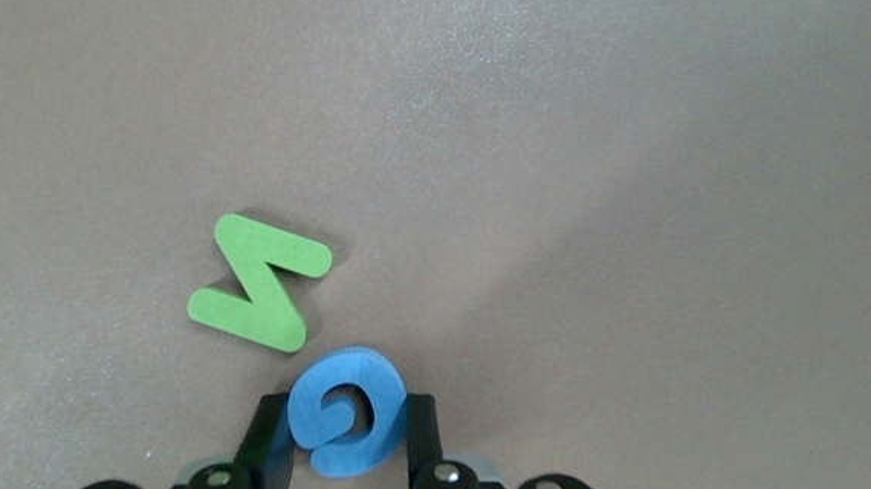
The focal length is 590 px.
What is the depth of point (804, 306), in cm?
16.7
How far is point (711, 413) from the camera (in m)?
0.164
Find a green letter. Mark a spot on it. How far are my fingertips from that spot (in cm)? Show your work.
Where the fingertips would meet: at (346, 427), depth ≈ 16.4 cm
Green letter: at (265, 317), depth ≈ 15.3 cm
Forward = object depth − fingertip depth = 15.3 − 16.4 = -1.1 cm
Right of the fingertips ≈ -2.0 cm
Down from the fingertips ≈ -3.2 cm
Distance = √(forward² + right² + down²) = √((-1.1)² + (-2.0)² + (-3.2)²) = 3.9 cm
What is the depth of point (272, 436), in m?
0.136
